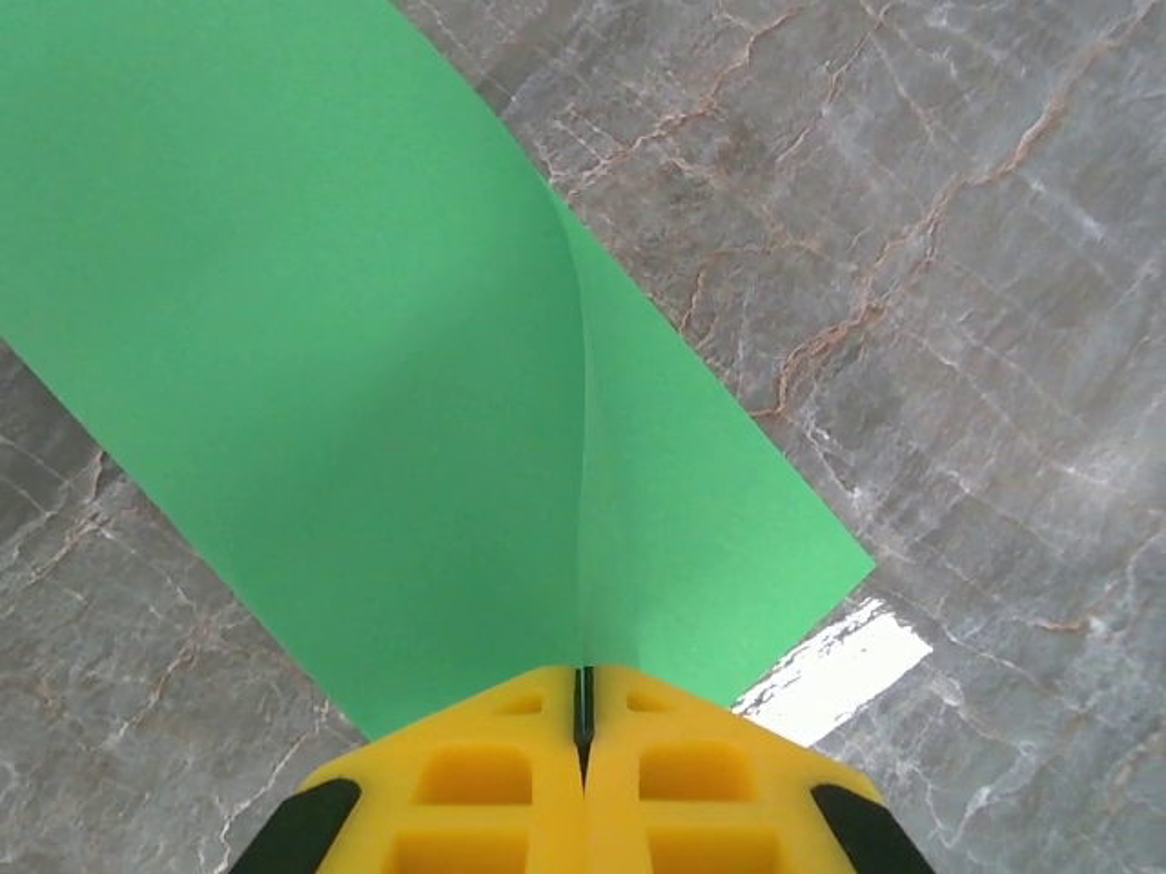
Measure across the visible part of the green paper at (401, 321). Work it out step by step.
Actual size: about 9.5 cm
Edge pixels: (177, 524), (548, 190)
Size in pixels = sqrt((548 - 177)^2 + (524 - 190)^2) = 499 px
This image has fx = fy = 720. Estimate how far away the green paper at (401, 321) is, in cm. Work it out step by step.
Distance = focal length * actual size / size in pixels = 720 * 9.5 / 499 = 13.7 cm
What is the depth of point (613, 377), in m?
0.140
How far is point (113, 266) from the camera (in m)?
0.133
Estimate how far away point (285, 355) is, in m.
0.135
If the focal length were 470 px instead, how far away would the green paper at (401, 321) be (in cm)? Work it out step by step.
Distance = focal length * actual size / size in pixels = 470 * 9.5 / 499 = 8.9 cm
